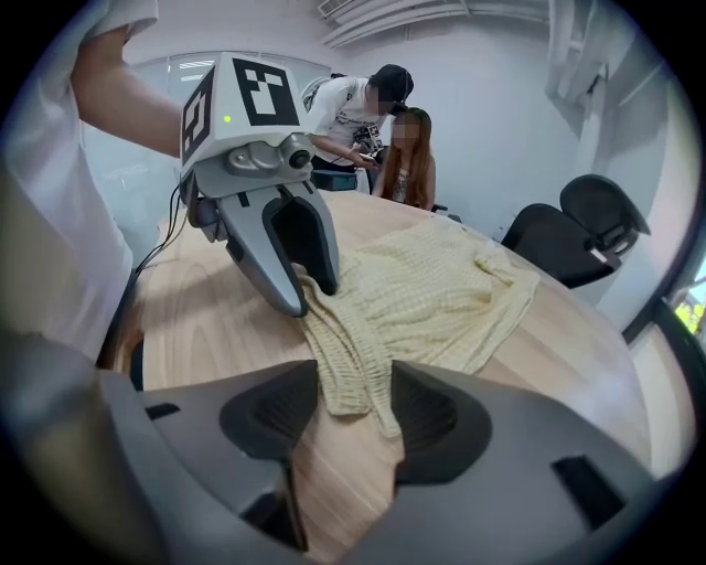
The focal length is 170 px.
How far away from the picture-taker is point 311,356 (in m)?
0.117

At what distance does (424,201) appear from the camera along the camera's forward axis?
0.931 meters

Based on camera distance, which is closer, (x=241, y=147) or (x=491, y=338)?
(x=241, y=147)

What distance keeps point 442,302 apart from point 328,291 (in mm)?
114

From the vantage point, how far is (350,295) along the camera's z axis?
0.152m

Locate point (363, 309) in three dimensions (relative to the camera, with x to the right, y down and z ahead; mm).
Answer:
(9, 26, 142)

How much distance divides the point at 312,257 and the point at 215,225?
0.098 m

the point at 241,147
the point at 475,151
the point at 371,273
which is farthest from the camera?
the point at 475,151

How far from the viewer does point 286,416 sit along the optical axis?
6.5cm

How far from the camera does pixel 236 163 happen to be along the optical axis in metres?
0.079

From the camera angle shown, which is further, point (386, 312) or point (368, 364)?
point (386, 312)

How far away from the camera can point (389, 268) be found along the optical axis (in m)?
0.184

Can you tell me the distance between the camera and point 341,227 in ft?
1.042

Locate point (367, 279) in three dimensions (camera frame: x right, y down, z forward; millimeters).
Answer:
(15, 0, 166)

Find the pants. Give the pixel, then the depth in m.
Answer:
[441,297], 0.157 m

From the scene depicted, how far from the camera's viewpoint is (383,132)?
65.65 inches

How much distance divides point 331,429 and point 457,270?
0.224 metres

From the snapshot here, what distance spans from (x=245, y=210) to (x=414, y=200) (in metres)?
1.054
